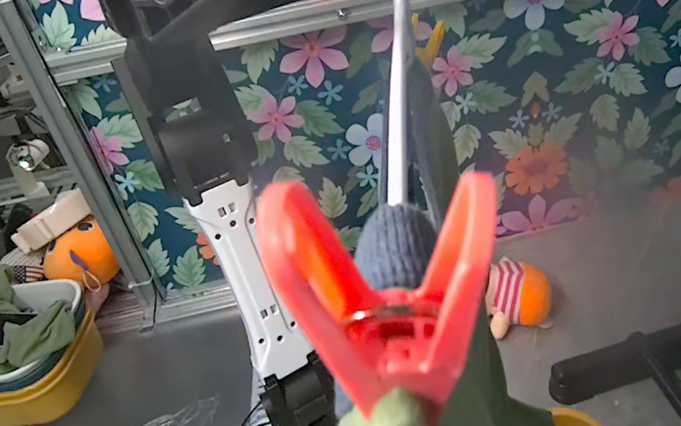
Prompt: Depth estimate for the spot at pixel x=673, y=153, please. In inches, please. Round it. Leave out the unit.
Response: 36

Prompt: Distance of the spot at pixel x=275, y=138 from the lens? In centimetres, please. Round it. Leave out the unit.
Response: 87

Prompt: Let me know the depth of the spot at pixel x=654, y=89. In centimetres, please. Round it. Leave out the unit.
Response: 86

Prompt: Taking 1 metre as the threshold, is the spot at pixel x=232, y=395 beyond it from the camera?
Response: no

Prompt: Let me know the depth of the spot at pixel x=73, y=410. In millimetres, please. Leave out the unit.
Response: 848

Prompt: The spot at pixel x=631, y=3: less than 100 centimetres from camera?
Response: yes

